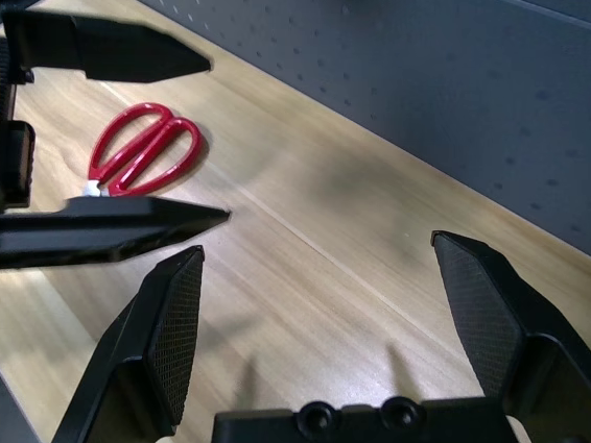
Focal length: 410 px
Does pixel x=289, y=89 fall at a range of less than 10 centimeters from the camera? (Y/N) N.
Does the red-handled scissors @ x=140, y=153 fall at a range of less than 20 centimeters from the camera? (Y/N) N.
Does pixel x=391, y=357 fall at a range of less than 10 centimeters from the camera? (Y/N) N.
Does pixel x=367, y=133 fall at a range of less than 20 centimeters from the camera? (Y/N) N.
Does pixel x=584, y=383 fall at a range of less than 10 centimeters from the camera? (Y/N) Y.
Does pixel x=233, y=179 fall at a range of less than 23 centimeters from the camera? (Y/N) N.
